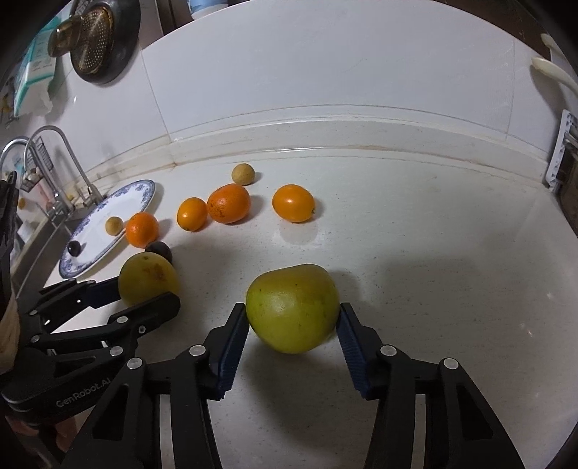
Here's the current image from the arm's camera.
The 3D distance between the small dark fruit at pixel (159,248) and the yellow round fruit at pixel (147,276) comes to 53 millimetres.
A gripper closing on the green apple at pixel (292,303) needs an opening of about 45 millimetres.
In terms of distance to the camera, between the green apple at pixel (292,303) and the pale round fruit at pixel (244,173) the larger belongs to the pale round fruit.
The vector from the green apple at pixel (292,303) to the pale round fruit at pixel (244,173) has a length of 187 millimetres.
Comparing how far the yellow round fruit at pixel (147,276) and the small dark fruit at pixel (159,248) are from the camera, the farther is the small dark fruit.
